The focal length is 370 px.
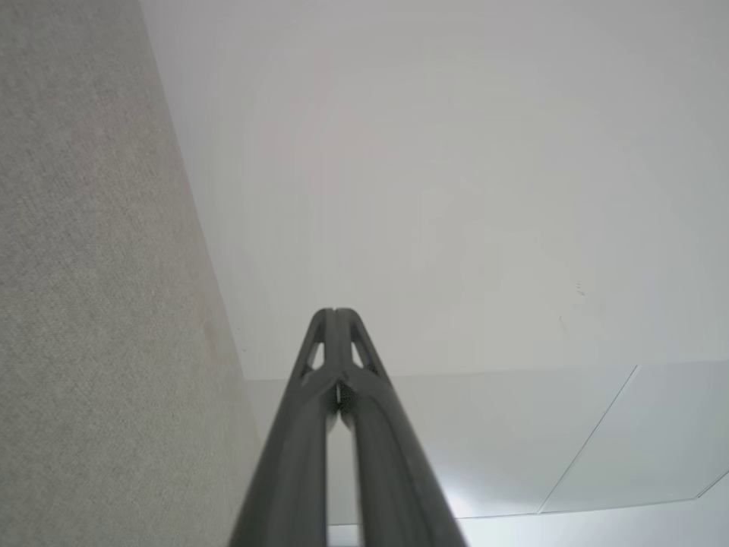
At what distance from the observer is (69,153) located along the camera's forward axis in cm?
18.9

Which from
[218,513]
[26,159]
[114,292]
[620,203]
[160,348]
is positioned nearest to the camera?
[26,159]

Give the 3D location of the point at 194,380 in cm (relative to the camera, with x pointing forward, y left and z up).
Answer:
(35.0, 16.4, -10.2)

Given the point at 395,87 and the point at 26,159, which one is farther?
the point at 395,87

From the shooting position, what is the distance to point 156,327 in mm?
280

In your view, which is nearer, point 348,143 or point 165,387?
point 165,387

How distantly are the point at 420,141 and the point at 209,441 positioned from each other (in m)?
0.44

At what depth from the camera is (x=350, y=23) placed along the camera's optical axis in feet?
1.38

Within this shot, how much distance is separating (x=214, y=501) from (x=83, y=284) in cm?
31.7

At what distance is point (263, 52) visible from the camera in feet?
1.40

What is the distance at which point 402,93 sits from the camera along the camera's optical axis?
462mm

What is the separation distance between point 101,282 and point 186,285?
12.9 cm

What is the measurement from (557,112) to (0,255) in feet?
1.85

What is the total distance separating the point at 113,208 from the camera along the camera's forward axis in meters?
0.23

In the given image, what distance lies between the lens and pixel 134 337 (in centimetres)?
24.6

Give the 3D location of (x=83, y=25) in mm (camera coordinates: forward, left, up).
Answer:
(205, 171, 152)

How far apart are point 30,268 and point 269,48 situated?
37.6cm

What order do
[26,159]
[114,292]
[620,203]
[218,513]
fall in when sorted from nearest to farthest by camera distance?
1. [26,159]
2. [114,292]
3. [218,513]
4. [620,203]

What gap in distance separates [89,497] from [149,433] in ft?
0.21

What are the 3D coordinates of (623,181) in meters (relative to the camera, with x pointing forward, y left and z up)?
(0.541, -0.362, 0.130)

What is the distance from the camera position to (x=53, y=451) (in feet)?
0.57

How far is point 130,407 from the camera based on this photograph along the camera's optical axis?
24.0 cm
